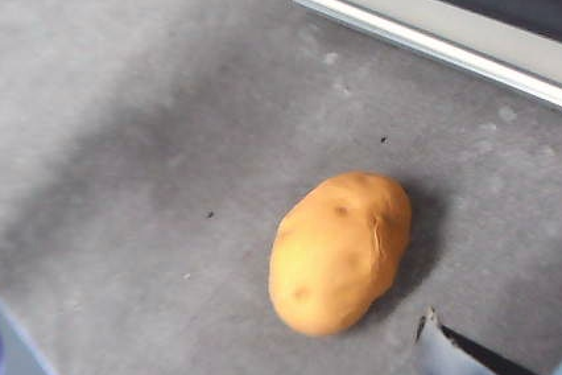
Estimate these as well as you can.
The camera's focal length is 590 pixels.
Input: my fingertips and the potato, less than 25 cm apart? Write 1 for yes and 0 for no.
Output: 1
